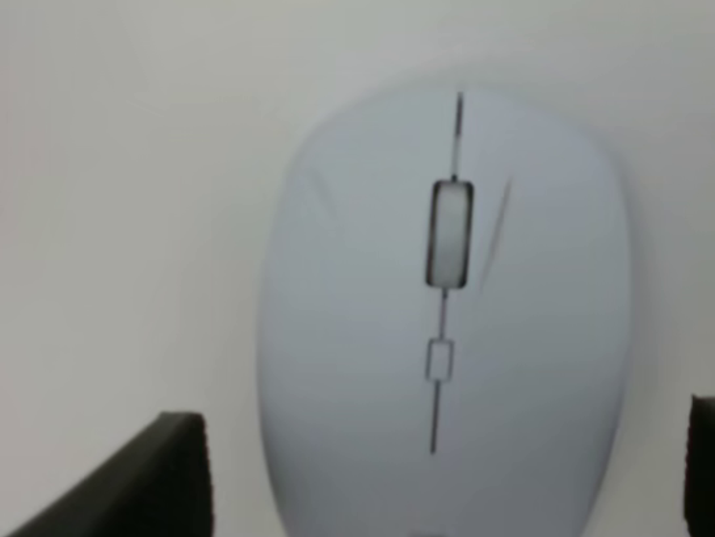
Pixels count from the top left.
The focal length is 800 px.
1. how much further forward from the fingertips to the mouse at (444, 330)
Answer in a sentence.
Measured along the approach axis, the fingertips are short of the mouse at (444, 330) by 2.1 cm.
